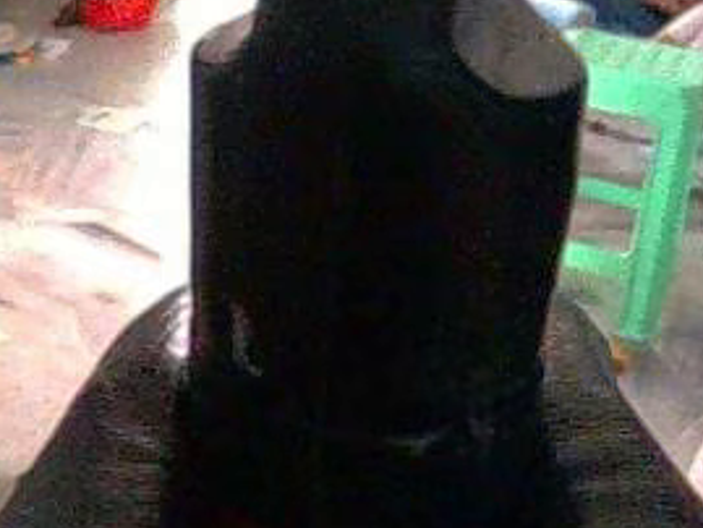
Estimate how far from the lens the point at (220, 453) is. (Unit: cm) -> 6.6 cm.
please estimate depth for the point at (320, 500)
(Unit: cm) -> 6.4 cm.
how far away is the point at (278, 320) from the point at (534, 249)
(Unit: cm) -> 1.5 cm.
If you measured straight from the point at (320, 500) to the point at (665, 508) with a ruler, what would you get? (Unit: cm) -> 2.2 cm.
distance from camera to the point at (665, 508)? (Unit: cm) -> 6.8 cm.
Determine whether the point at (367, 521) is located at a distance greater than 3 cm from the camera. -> Yes.
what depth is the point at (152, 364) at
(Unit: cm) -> 7.3 cm.
